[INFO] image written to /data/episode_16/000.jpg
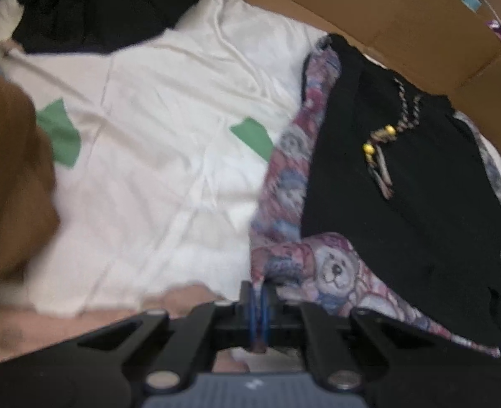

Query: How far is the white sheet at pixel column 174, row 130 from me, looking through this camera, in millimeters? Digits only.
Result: 286
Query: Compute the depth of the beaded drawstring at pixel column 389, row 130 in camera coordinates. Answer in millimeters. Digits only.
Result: 371
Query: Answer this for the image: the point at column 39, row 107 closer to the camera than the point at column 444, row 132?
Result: yes
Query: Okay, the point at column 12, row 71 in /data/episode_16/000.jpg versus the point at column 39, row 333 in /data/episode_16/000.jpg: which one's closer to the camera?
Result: point at column 39, row 333 in /data/episode_16/000.jpg
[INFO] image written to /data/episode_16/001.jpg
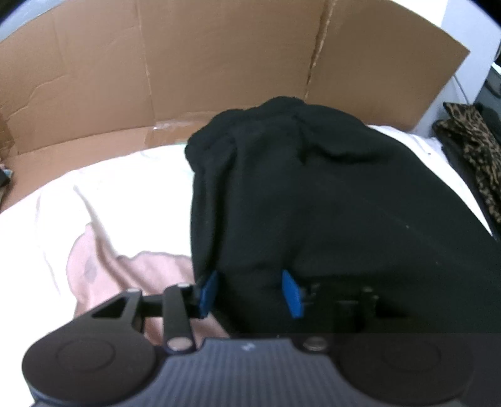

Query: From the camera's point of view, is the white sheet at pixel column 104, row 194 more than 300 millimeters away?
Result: no
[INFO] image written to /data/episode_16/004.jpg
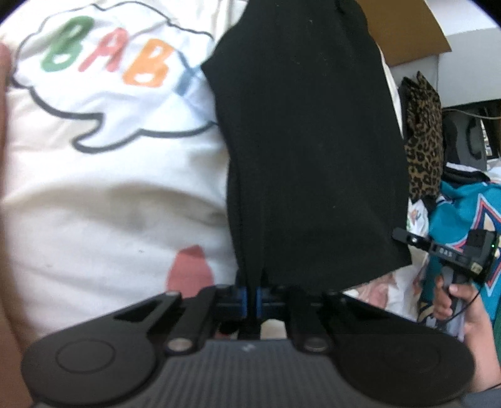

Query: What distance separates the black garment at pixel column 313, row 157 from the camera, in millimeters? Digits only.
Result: 201
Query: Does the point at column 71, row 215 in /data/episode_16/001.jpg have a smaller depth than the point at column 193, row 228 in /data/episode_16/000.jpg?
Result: yes
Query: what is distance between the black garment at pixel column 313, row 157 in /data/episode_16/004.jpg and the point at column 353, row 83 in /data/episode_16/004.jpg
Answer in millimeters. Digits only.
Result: 164
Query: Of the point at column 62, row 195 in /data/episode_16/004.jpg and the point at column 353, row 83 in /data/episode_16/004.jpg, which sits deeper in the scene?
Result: point at column 353, row 83 in /data/episode_16/004.jpg
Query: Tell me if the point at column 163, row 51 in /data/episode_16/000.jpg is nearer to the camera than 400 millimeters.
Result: yes
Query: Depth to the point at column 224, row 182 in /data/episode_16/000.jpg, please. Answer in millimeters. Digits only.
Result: 283
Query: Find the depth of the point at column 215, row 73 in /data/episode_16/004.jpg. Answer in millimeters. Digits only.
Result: 138
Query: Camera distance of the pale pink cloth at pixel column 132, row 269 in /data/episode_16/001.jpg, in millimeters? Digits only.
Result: 146
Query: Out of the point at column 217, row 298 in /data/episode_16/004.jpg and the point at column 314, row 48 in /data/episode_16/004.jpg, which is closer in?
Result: point at column 217, row 298 in /data/episode_16/004.jpg
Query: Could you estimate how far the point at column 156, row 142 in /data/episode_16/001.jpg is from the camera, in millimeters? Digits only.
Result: 261
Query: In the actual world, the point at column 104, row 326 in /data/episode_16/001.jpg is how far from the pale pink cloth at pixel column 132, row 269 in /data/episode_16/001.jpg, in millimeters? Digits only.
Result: 96
